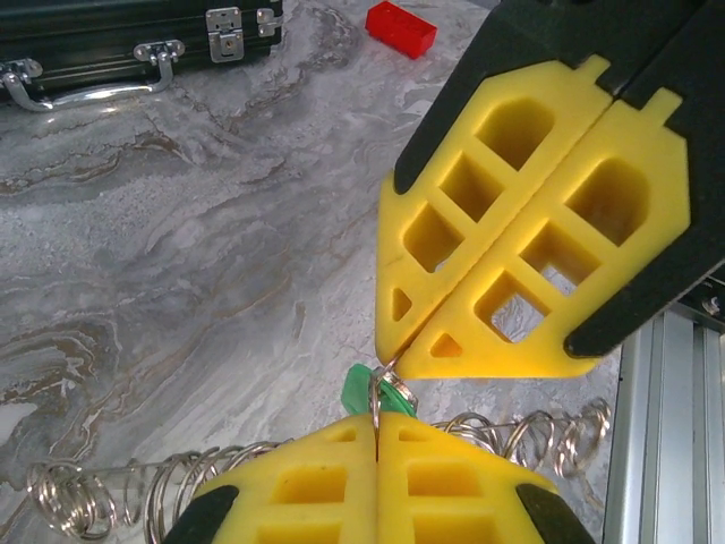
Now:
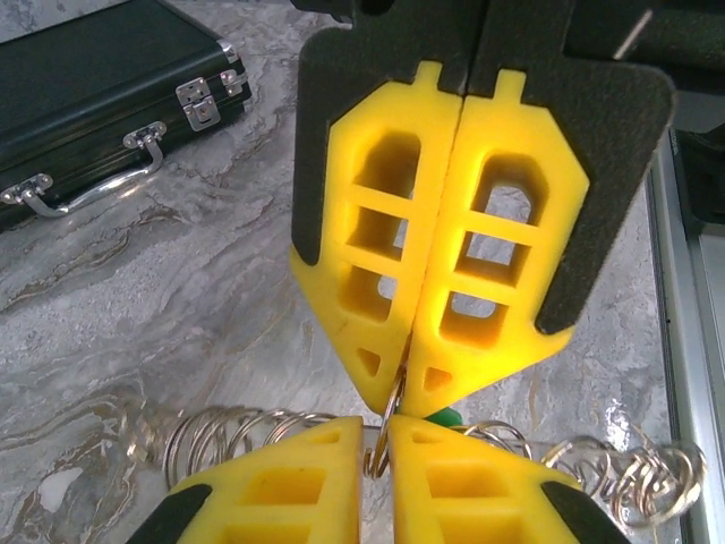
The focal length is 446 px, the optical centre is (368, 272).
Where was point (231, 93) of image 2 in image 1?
[262, 33]
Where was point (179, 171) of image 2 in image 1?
[186, 100]
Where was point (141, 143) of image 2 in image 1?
[153, 58]
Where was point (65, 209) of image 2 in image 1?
[48, 105]
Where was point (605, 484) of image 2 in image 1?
hidden
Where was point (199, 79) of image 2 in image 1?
[234, 9]
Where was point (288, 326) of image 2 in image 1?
[280, 303]
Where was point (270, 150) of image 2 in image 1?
[288, 106]
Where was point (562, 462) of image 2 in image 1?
hidden
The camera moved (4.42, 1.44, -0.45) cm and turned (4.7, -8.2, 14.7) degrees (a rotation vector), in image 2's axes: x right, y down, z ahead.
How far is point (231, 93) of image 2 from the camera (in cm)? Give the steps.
In image 1: (262, 33)
Lens distortion: small
Without the rotation = (262, 33) rotated by (-4.7, 8.2, -14.7) degrees = (281, 108)
Disparity in x = 281 - 231 = 50 px
Pixels from centre = 281 - 368 = -87 px
Depth = (focal length * move right - pixels from centre * move ahead) / disparity = (446 * 4.42 - (-87) * (-0.45)) / 50 = (1971.32 - 39.15) / 50 = 1932.17 / 50 = 38.6 cm
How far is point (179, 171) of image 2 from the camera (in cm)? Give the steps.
In image 1: (186, 100)
Lens distortion: small
Without the rotation = (186, 100) rotated by (-4.7, 8.2, -14.7) degrees = (230, 188)
Disparity in x = 230 - 179 = 51 px
Pixels from centre = 230 - 368 = -138 px
Depth = (focal length * move right - pixels from centre * move ahead) / disparity = (446 * 4.42 - (-138) * (-0.45)) / 51 = (1971.32 - 62.1) / 51 = 1909.22 / 51 = 37.4 cm
